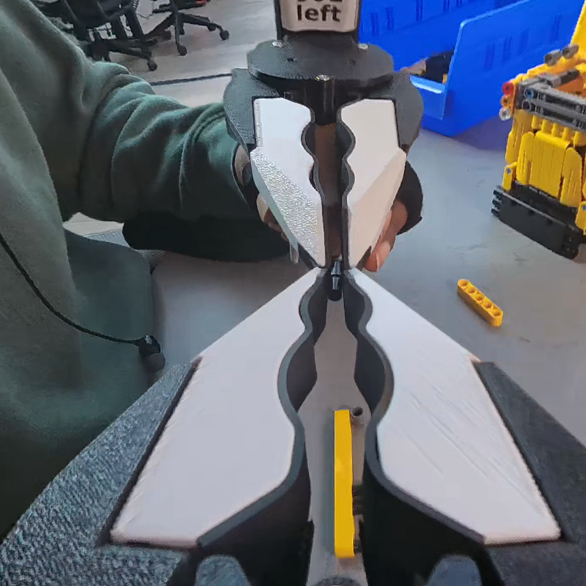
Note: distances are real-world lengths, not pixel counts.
Input: Between pixel 338,252 and pixel 516,232, how far is it? A rough figure will do.
Output: They're about 7 inches apart.
Input: Could you tell me how far apart pixel 533,327 and pixel 47,393 really are? A rough figure will do.
Output: I'd say 10 inches.
Input: Find out if pixel 338,252 is farther than 7 inches from the camera
Output: Yes
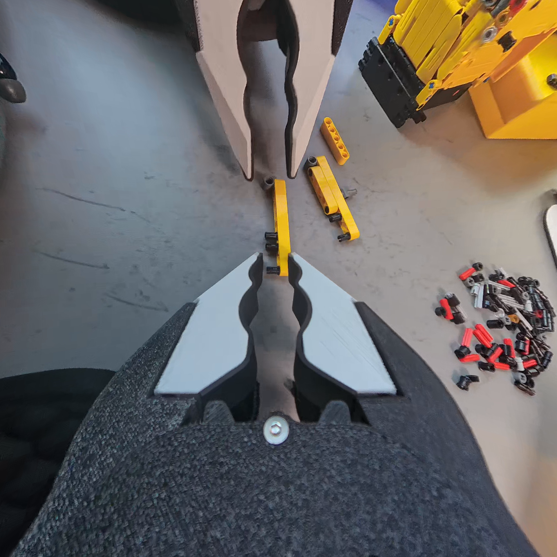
Input: Between pixel 309,345 and pixel 460,98, how far is it? A rough figure will do.
Output: They're about 14 inches apart.
Input: Could you tell me how far apart pixel 108,229 and pixel 398,168 really are? A rough figure will do.
Output: I'd say 9 inches.
Input: Find out if pixel 47,255 is farther than 7.6 inches from the camera
Output: No
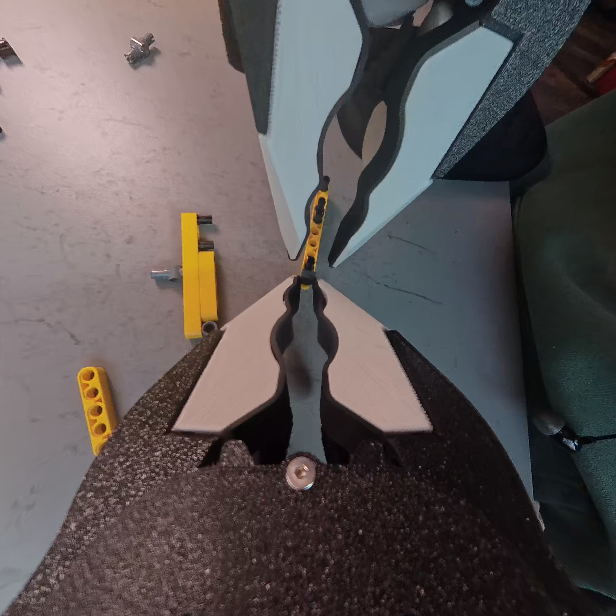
Input: Between pixel 438,129 and pixel 612,18, how far is it? A rough figure will do.
Output: They're about 140 inches apart.
Input: Could you tell me how far apart pixel 395,423 and pixel 196,13 really are? A rough figure will do.
Output: I'd say 12 inches.
Input: Find out if pixel 115,231 is farther than 4 inches from the camera
Output: Yes
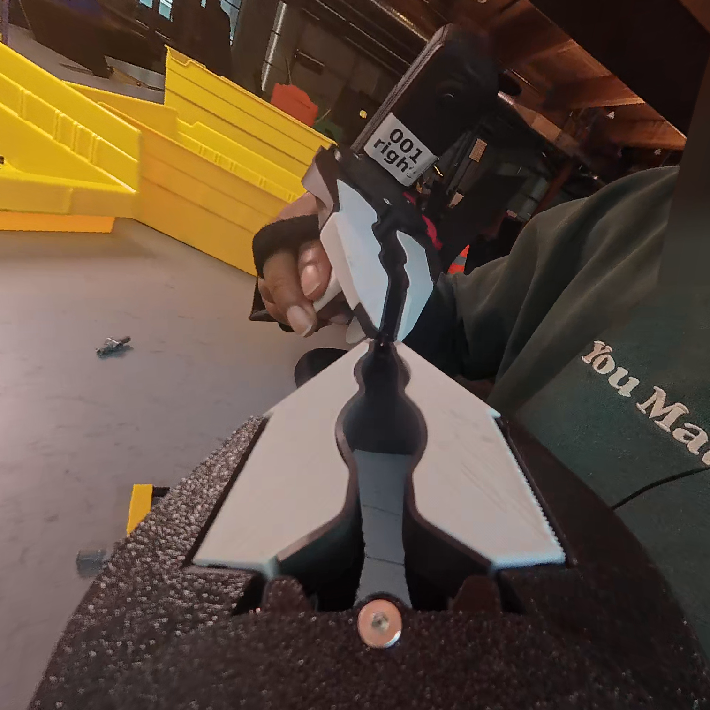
Input: Between pixel 150,75 and pixel 125,103, how far is it? A rough figure will do.
Output: They're about 36 inches apart.
Input: Could you tell me how far apart pixel 48,405 and pixel 223,289 really are? A rough figure will do.
Output: I'd say 9 inches.
Input: Find out if pixel 150,75 is farther than 30 inches from the camera
Output: Yes
